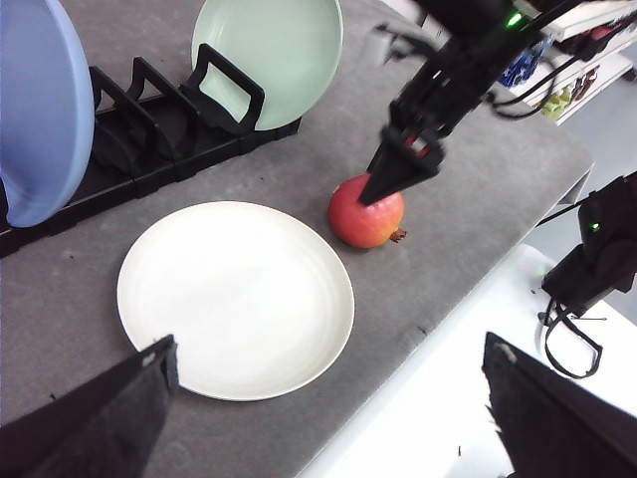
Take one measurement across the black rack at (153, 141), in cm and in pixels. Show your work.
Physical size ≈ 12.7 cm
Edge pixels: (100, 69), (151, 191)
Size in the image = √((151 − 100)² + (191 − 69)²) = 132 px
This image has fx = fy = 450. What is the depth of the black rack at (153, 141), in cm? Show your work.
Depth = focal length × physical size ÷ size in the image = 450 × 12.7 ÷ 132 = 43.3 cm
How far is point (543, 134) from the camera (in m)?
0.849
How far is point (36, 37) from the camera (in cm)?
34.4
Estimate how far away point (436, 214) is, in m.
0.593
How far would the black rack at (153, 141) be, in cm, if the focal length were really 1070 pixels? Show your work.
Depth = focal length × physical size ÷ size in the image = 1070 × 12.7 ÷ 132 = 102.9 cm
